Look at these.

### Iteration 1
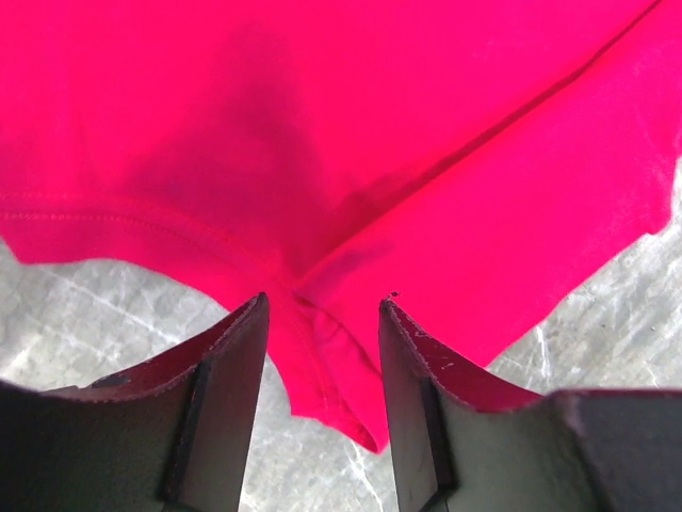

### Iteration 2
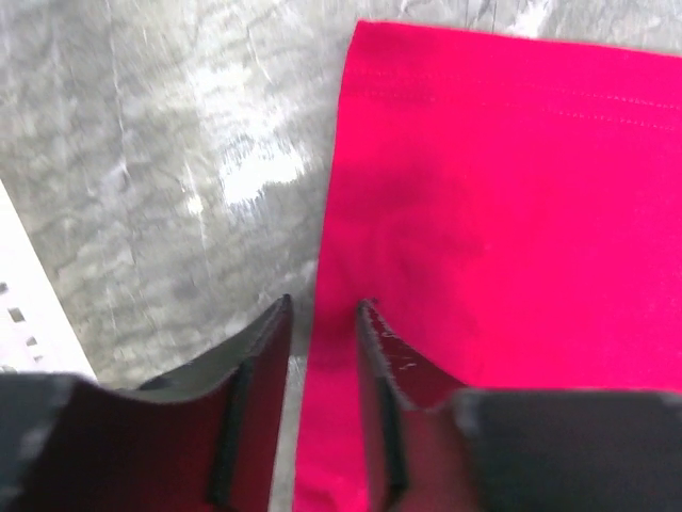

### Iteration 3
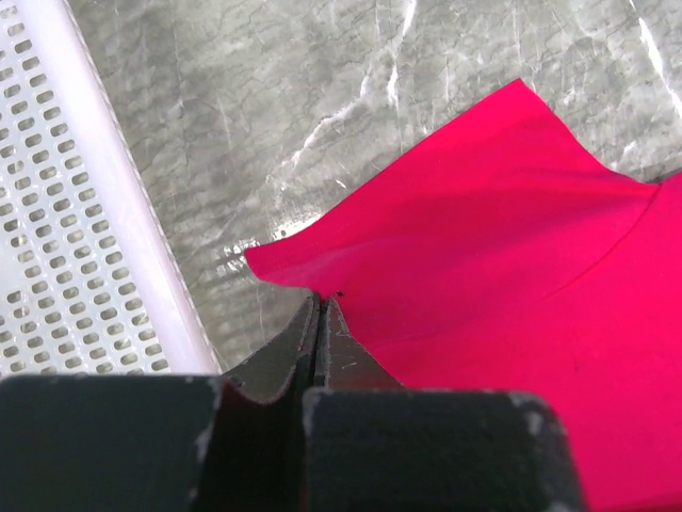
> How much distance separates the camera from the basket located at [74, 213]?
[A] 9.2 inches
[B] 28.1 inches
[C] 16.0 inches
A
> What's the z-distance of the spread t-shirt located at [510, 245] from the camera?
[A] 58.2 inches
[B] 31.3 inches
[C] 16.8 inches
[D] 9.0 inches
D
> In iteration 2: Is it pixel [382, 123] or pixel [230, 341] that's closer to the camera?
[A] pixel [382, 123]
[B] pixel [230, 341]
B
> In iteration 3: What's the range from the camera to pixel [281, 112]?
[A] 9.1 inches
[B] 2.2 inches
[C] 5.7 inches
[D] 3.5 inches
A
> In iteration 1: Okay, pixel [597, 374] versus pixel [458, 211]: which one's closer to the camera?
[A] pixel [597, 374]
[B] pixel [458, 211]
B
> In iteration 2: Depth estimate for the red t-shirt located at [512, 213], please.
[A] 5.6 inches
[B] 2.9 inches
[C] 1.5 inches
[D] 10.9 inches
A
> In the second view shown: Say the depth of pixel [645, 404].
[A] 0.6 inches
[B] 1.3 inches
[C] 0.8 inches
B
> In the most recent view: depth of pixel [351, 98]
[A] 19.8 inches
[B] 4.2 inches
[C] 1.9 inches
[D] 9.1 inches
D
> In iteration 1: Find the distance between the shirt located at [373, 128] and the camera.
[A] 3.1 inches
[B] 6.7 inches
B
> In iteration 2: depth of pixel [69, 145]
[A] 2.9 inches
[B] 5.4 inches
B
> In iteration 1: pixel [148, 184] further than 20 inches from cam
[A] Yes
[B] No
B
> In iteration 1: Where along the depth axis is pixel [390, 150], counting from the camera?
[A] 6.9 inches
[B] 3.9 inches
A
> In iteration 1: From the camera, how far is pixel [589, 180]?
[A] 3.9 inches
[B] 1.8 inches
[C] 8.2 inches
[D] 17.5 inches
C
